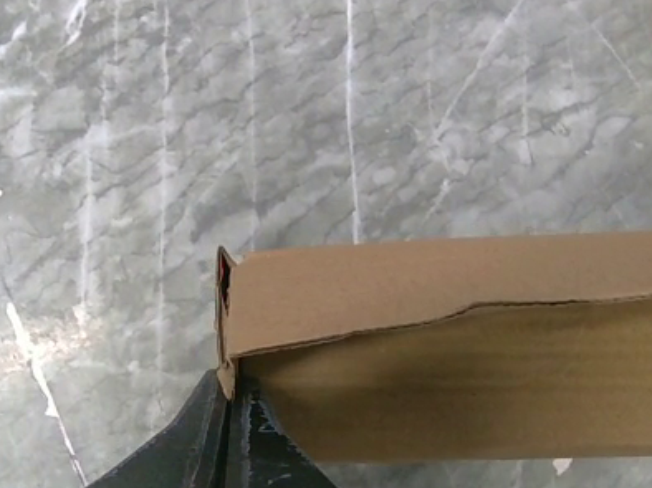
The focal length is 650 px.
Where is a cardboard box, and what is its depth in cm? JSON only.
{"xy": [604, 344], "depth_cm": 14.4}
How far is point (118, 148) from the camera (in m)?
0.251
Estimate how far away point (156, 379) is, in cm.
24.3
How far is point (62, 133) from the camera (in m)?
0.249
